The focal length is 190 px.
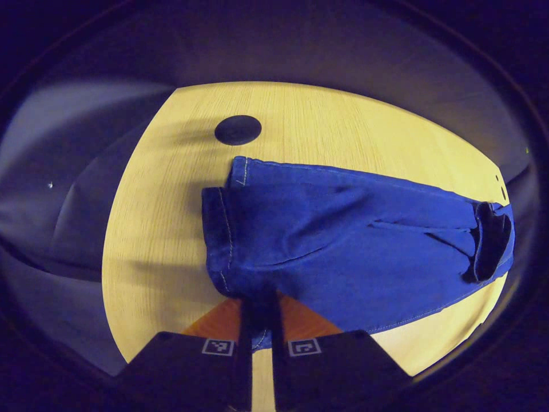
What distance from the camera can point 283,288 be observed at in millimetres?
136

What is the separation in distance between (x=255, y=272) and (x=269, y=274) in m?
0.011

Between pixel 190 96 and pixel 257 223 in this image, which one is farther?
pixel 190 96

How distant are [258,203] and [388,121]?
27.3 cm

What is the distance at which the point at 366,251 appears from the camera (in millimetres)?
151

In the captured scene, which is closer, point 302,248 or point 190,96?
point 302,248

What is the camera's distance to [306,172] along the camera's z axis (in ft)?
0.585

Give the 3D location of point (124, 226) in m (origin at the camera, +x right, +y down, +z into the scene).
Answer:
(-0.173, 0.027, 0.159)

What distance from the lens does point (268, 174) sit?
0.177m

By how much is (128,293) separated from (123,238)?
74 mm

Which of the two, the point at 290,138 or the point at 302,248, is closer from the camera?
the point at 302,248

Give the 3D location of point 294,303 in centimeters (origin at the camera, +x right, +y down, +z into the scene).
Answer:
(1.5, 7.7, 11.1)

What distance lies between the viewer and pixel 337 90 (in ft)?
0.797

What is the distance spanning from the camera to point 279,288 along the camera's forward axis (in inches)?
5.34

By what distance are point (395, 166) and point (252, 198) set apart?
200mm

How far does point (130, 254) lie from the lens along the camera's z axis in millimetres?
148

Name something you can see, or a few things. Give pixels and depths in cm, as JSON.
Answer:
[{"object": "jeans", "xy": [355, 246], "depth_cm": 15.3}, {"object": "light wooden bench", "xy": [166, 229], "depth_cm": 16.3}, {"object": "cuffs", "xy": [221, 234], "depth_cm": 14.9}]

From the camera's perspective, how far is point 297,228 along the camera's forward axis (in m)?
0.152
